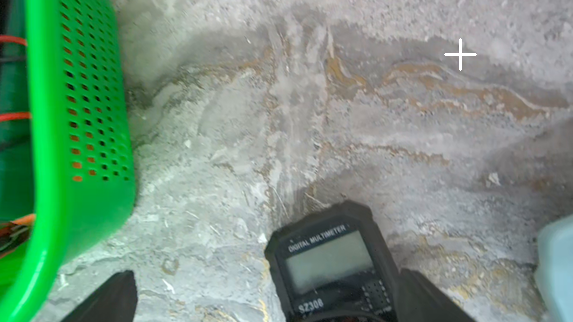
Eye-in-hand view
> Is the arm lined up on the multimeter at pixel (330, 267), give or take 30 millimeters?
no
